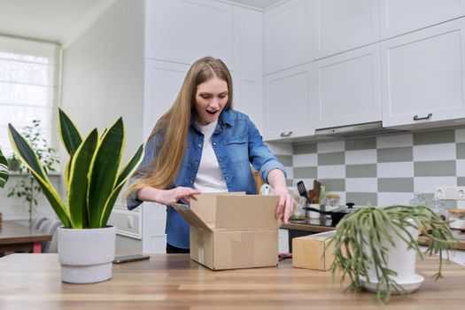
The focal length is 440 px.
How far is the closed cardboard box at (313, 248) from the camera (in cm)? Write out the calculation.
Opposite edges: (291, 248), (333, 248)
Real size ~ 11.4 cm
Size in pixels = 333 - 291 = 42 px
Depth = focal length * real size / size in pixels = 440 * 11.4 / 42 = 119.4 cm
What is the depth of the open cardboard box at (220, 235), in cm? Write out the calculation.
Opposite edges: (173, 207), (277, 206)
Real size ~ 28.6 cm
Size in pixels = sqrt((277 - 173)**2 + (207 - 206)**2) = 104 px
Depth = focal length * real size / size in pixels = 440 * 28.6 / 104 = 121.0 cm
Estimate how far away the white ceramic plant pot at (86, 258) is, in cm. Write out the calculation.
Opposite edges: (57, 254), (115, 254)
Real size ~ 13.7 cm
Size in pixels = 115 - 57 = 58 px
Depth = focal length * real size / size in pixels = 440 * 13.7 / 58 = 103.9 cm
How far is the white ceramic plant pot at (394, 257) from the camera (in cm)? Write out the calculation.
Opposite edges: (407, 226), (407, 292)
Real size ~ 13.8 cm
Size in pixels = 292 - 226 = 66 px
Depth = focal length * real size / size in pixels = 440 * 13.8 / 66 = 92.0 cm
